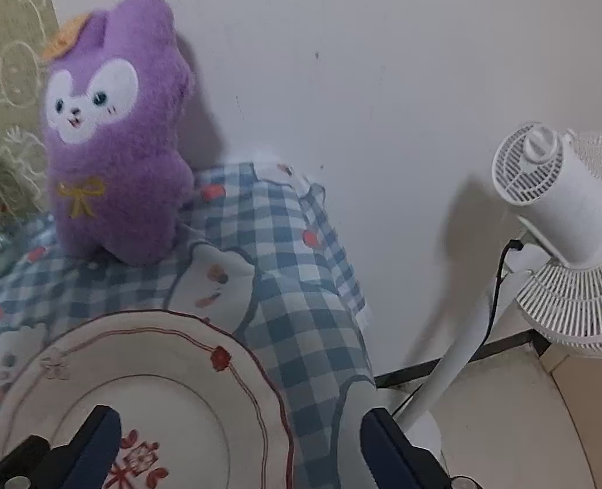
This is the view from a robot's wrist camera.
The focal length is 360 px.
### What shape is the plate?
Round

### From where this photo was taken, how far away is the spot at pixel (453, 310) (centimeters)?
Roughly 71 centimeters from the viewpoint.

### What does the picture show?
A purple plush toy and a decorated plate sit on a blue checked cloth by a pale wall, with a white fan standing on the right.

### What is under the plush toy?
A blue and white checked cloth

